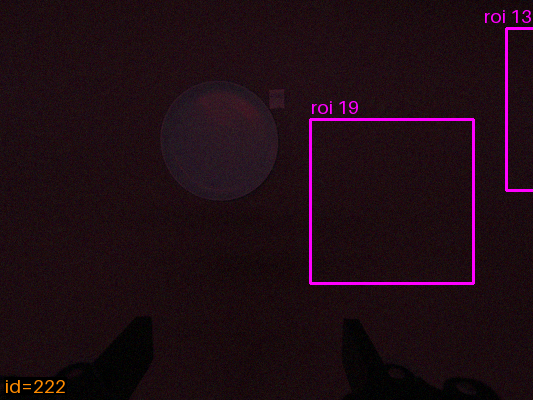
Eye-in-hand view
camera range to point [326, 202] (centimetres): 53.3
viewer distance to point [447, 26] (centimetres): 48.4
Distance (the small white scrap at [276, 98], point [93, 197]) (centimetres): 34.5
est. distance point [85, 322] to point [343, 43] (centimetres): 64.5
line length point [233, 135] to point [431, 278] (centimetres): 41.4
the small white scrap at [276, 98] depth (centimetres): 50.5
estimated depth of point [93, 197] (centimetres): 53.6
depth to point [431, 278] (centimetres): 55.4
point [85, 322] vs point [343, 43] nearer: point [343, 43]
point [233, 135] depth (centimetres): 51.3
